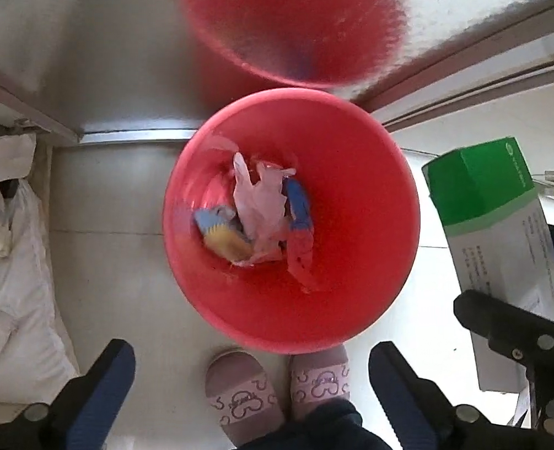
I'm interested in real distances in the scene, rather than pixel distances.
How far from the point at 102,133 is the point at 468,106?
0.415 metres

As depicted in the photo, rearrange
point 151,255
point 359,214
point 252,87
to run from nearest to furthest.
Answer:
1. point 252,87
2. point 359,214
3. point 151,255

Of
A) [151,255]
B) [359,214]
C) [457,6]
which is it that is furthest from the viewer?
[151,255]

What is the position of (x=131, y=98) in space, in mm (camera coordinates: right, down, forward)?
(-128, -116, 269)

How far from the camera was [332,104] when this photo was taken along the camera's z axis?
25.8cm

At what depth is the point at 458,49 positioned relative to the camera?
0.549 ft

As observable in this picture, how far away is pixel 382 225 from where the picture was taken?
1.089ft

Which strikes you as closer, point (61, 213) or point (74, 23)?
point (74, 23)

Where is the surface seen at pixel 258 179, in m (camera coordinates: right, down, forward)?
(-0.022, -0.055, 0.406)

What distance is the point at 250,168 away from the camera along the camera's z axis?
40.3 centimetres

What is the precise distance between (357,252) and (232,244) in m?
0.149

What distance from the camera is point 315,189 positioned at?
0.412 m

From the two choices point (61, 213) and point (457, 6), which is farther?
point (61, 213)

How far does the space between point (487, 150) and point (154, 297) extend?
1.523 feet

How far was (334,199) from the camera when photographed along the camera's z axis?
0.392 m

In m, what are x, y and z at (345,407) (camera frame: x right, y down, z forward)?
(0.118, 0.293, 0.483)

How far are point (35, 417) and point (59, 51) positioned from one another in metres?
0.195

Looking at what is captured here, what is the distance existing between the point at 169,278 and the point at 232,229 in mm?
143

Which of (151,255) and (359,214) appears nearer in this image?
(359,214)

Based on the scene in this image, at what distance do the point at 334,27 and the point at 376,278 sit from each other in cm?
23.8

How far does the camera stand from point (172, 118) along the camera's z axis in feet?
1.158

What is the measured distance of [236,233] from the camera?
1.344 feet

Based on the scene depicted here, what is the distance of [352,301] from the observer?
33.2 centimetres
